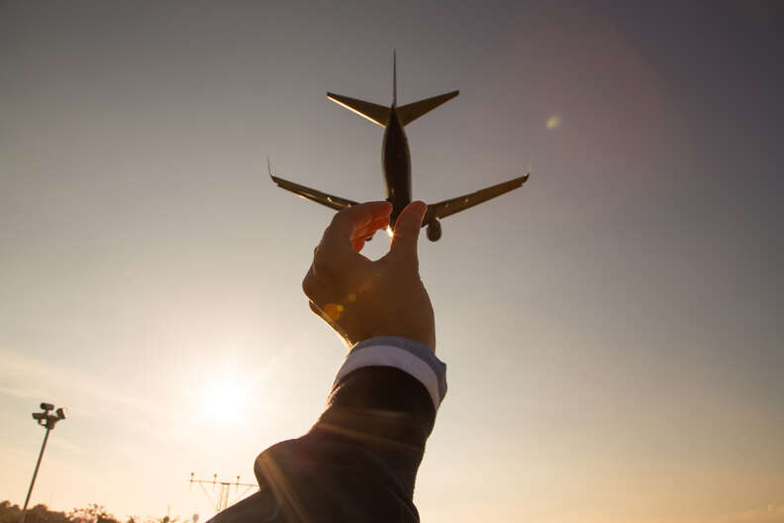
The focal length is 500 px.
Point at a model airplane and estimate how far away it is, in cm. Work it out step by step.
Location: (400, 160)
Opposite edges: (267, 160), (515, 188)
Size in the image = √((515 - 267)² + (188 - 160)²) = 250 px
True size ≈ 18.0 cm
Depth = focal length × true size / size in the image = 500 × 18.0 / 250 = 36.0 cm
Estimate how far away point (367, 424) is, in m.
0.048
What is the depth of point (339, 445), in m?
0.047
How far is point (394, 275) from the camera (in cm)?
5.7
